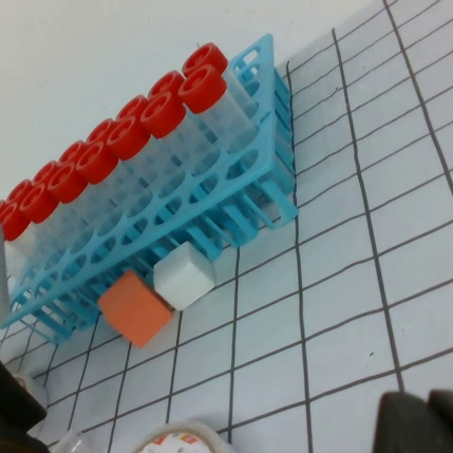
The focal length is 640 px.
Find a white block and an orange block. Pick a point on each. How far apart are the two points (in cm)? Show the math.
White block: pixel (184, 276), depth ≈ 42.5 cm
Orange block: pixel (135, 306), depth ≈ 43.2 cm
Gap in the image plane ≈ 3.9 cm
Depth gap = 43.2 − 42.5 = 0.7 cm
Distance = √(gap in the image plane² + depth gap²) = √(3.9² + 0.7²) = 4.0 cm
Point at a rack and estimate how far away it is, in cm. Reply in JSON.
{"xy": [264, 202], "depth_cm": 44.1}
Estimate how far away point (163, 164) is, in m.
0.454
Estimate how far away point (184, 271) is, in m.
0.424
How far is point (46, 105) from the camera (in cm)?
66.4
